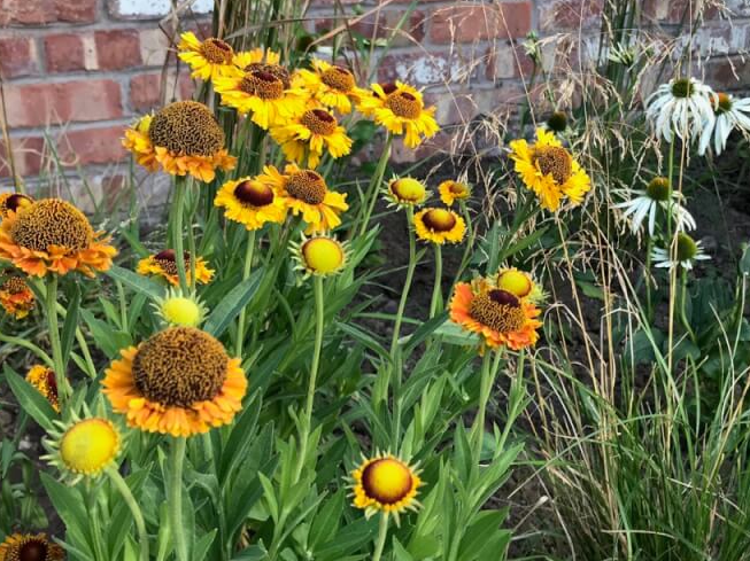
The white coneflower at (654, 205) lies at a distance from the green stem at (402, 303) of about 0.5 meters.
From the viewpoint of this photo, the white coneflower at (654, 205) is 1.2 meters away.
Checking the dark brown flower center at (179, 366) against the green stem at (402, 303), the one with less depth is the dark brown flower center.
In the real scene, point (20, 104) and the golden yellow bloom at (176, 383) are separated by 0.9 meters, point to point.
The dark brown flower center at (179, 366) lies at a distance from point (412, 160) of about 1.1 meters.
